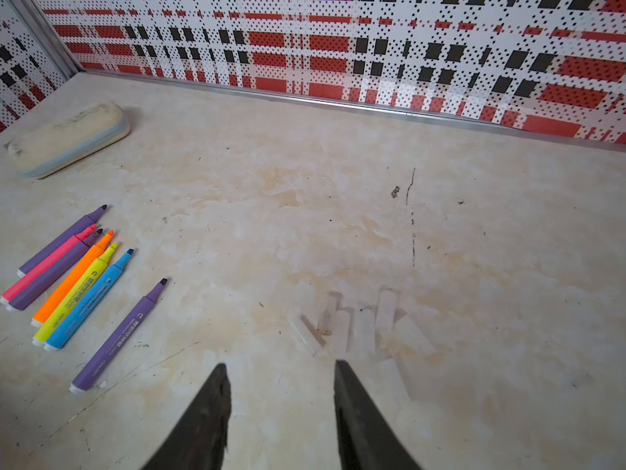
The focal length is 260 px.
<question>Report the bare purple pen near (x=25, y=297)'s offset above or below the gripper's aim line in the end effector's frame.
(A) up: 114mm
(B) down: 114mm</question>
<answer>(B) down: 114mm</answer>
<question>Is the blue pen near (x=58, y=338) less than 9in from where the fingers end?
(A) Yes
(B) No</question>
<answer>(B) No</answer>
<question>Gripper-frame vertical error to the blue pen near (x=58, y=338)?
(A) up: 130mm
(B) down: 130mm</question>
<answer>(B) down: 130mm</answer>
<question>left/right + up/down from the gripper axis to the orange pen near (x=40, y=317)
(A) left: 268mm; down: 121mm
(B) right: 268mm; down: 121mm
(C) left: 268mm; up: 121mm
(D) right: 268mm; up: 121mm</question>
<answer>(A) left: 268mm; down: 121mm</answer>
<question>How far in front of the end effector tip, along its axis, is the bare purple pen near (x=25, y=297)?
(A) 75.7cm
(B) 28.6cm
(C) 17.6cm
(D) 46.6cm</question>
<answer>(C) 17.6cm</answer>
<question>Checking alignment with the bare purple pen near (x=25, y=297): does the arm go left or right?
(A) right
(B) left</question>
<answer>(B) left</answer>
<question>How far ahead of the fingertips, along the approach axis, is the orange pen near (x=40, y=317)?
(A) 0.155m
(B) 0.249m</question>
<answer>(A) 0.155m</answer>
